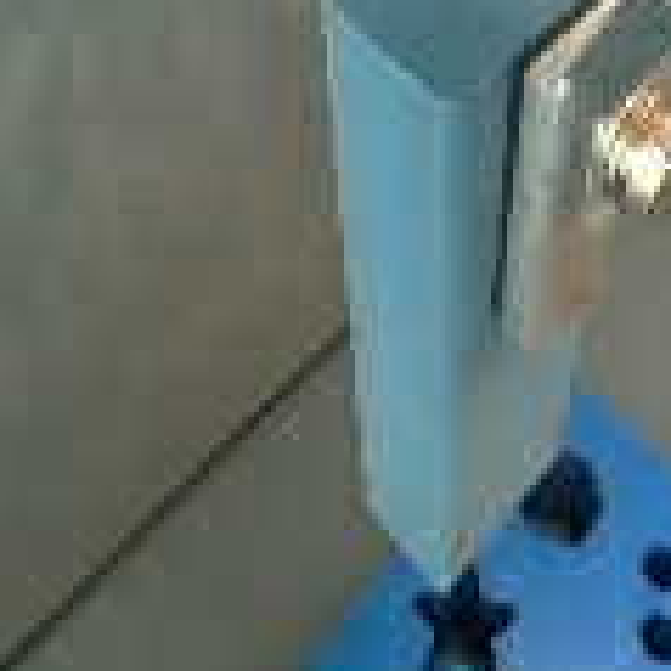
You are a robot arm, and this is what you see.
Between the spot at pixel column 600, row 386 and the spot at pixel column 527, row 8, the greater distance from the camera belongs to the spot at pixel column 600, row 386.
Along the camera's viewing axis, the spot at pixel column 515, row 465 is 19 centimeters out.
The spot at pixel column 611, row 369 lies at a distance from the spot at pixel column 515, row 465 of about 34 centimeters.
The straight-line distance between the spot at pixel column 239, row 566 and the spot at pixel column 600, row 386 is 22 centimeters.
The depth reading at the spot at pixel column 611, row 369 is 50 centimeters.
